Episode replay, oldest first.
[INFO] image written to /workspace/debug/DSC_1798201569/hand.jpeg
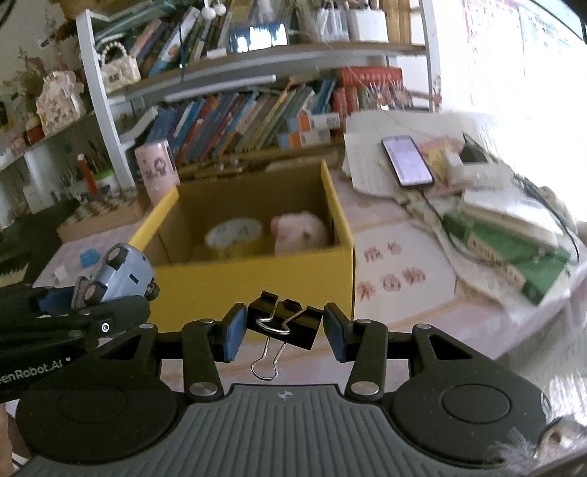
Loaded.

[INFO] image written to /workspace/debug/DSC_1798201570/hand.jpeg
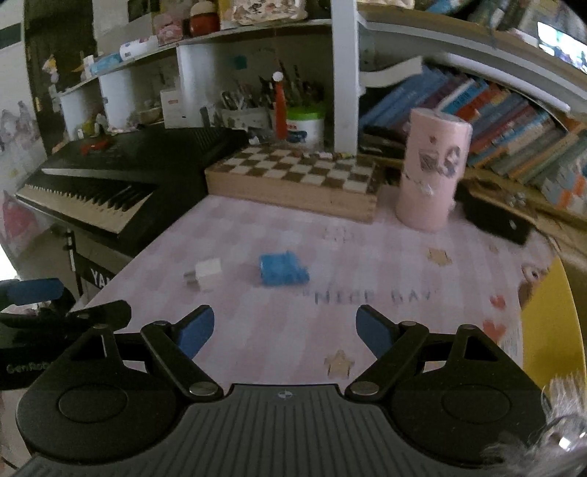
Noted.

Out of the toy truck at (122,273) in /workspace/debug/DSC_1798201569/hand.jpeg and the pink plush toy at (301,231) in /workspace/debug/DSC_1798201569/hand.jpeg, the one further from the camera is the pink plush toy.
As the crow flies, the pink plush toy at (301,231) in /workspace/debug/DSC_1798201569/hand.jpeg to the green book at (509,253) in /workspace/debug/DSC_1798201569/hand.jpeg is 29.5cm.
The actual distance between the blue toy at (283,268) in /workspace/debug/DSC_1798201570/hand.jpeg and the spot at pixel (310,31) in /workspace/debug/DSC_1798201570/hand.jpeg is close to 58.4cm.
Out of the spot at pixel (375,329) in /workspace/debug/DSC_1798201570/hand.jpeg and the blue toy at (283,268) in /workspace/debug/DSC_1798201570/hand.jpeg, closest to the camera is the spot at pixel (375,329) in /workspace/debug/DSC_1798201570/hand.jpeg.
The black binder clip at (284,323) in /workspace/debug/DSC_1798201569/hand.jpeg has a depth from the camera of 13.0cm.
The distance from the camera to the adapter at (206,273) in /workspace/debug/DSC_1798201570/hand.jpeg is 27.8cm.
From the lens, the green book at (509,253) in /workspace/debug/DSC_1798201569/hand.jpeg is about 28.1cm away.
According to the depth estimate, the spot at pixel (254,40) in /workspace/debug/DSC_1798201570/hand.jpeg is 64.4cm from the camera.
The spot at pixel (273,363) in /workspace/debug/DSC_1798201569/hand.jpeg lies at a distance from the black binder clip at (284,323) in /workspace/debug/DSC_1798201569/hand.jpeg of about 15.1cm.
